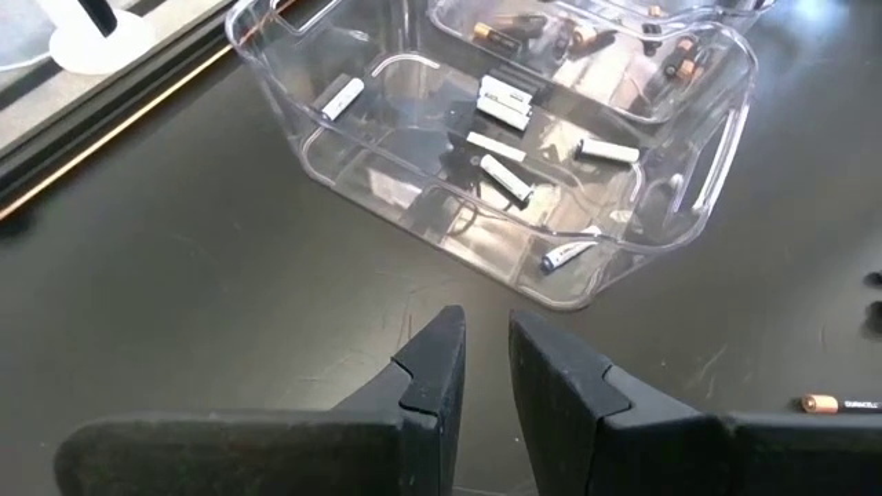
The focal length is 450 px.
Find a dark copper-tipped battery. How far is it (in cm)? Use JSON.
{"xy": [498, 40], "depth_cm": 37.7}
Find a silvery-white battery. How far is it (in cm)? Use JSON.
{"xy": [510, 181], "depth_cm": 31.0}
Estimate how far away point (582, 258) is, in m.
0.289
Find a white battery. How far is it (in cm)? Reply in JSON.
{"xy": [593, 146], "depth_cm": 32.4}
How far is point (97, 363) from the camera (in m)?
0.245
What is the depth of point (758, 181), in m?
0.330
